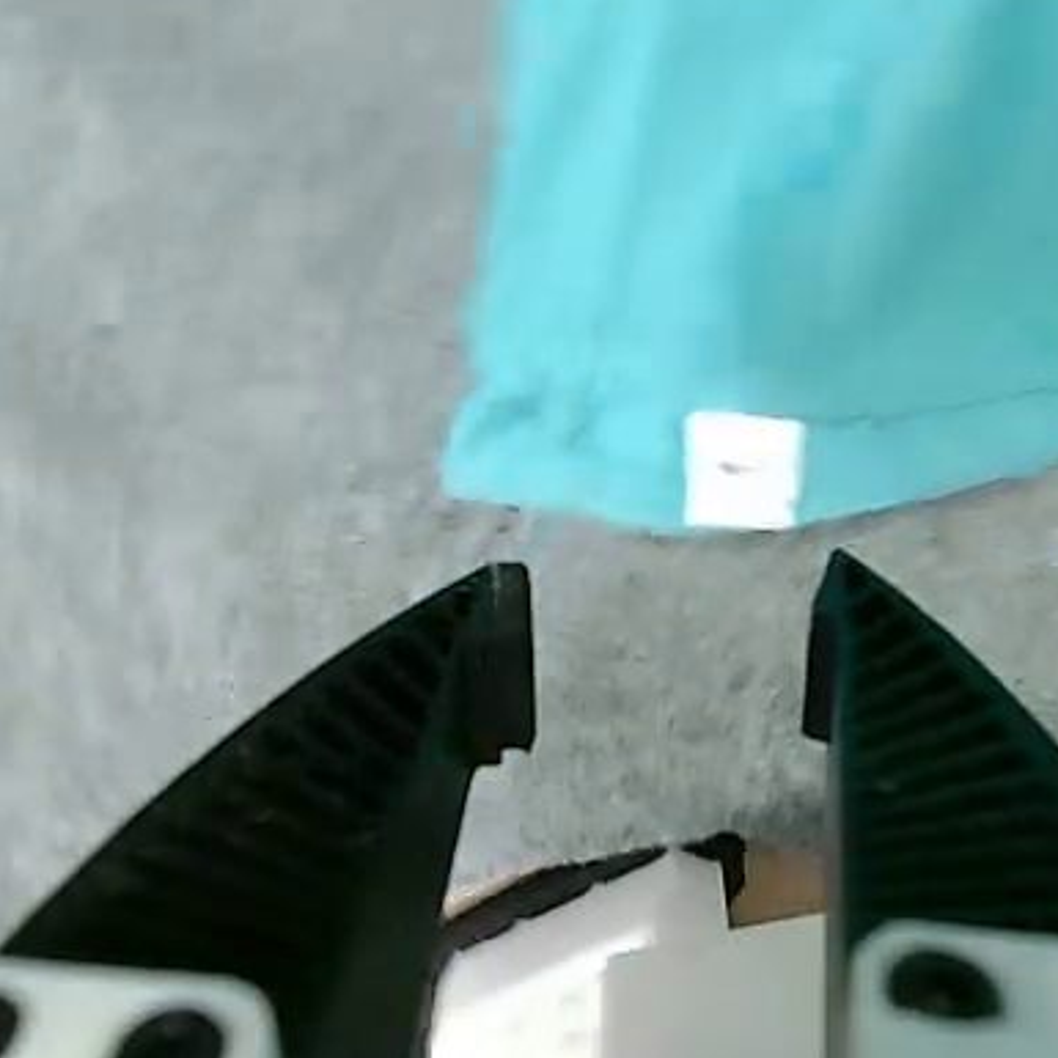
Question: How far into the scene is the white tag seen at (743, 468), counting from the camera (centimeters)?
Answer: That's 19.2 cm.

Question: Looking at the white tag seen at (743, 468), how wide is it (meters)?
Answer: 0.017 m

